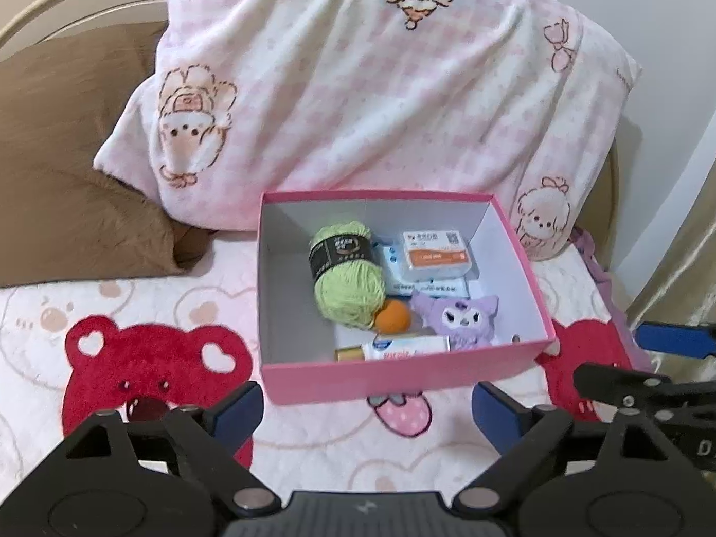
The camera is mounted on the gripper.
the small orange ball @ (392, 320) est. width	3.9 centimetres.
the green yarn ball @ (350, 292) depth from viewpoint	38.5 centimetres.
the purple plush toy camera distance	42.1 centimetres.
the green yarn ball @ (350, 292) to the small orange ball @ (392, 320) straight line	5.8 centimetres.
